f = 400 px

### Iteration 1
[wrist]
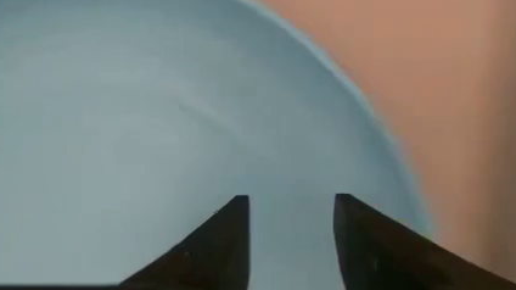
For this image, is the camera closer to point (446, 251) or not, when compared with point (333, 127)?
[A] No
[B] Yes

[B] Yes


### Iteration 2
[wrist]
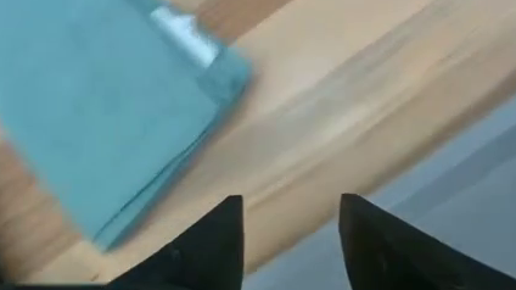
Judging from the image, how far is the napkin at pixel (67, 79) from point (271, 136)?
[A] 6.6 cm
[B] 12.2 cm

[B] 12.2 cm

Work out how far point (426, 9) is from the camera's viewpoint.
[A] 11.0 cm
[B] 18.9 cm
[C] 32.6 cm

[B] 18.9 cm


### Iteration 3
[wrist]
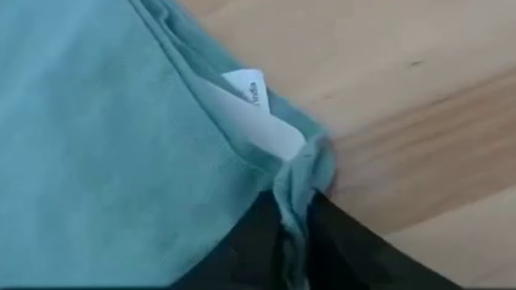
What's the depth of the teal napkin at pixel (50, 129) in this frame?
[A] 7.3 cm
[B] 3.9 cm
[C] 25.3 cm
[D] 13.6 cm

[D] 13.6 cm


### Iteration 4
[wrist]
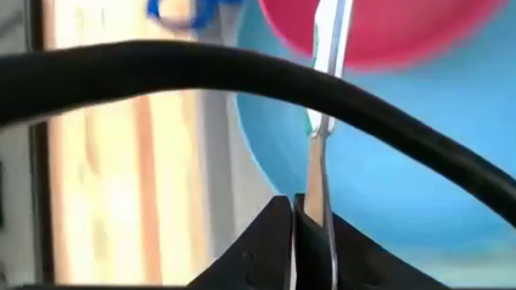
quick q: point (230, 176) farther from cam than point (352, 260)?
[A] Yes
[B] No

[A] Yes

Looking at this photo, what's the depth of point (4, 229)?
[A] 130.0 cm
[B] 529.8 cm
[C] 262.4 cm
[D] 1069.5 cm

[C] 262.4 cm


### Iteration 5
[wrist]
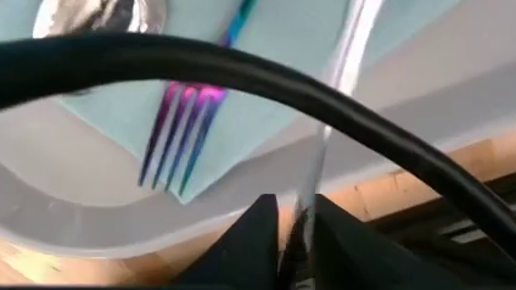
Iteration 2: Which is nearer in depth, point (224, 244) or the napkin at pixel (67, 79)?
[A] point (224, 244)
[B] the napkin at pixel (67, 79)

[A] point (224, 244)


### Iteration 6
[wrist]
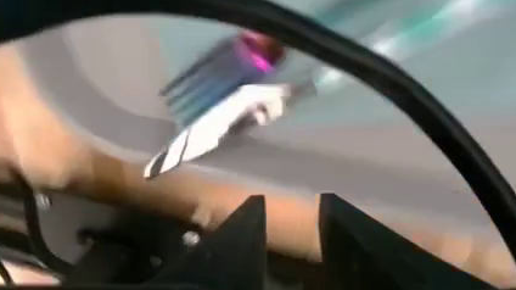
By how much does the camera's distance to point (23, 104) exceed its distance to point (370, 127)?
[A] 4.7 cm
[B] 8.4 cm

[A] 4.7 cm

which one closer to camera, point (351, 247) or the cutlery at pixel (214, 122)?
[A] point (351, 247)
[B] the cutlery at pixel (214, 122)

[A] point (351, 247)

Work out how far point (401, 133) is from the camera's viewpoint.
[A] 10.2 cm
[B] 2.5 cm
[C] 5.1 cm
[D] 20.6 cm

[D] 20.6 cm

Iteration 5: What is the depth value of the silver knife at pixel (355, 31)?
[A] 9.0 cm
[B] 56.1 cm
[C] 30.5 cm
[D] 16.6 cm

[D] 16.6 cm

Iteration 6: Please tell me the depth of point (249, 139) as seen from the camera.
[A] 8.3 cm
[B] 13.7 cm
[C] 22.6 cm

[C] 22.6 cm

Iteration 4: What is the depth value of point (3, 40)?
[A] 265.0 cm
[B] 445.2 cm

[A] 265.0 cm

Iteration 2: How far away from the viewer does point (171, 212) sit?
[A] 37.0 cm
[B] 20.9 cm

[B] 20.9 cm

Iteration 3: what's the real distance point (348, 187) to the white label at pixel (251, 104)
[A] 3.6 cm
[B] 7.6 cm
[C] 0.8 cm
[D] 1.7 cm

[A] 3.6 cm

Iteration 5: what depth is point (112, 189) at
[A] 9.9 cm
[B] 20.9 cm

[B] 20.9 cm

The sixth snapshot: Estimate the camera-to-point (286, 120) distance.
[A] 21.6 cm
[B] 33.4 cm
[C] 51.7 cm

[A] 21.6 cm

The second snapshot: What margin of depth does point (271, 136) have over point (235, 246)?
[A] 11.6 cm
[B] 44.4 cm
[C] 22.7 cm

[A] 11.6 cm

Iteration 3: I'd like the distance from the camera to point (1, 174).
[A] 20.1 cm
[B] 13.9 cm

[B] 13.9 cm

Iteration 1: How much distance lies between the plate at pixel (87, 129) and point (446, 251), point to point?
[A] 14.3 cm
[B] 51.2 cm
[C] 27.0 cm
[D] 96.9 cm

[A] 14.3 cm

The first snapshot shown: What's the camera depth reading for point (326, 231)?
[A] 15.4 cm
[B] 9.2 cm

[A] 15.4 cm

